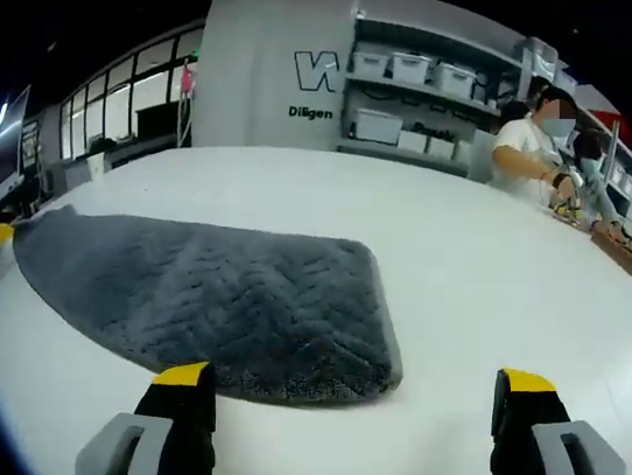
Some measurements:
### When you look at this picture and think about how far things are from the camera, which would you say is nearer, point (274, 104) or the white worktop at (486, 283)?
The white worktop at (486, 283) is closer to the camera.

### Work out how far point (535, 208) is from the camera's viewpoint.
It's about 67.1 centimeters away.

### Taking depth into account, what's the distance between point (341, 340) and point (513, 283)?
Roughly 24.2 centimeters in a straight line.

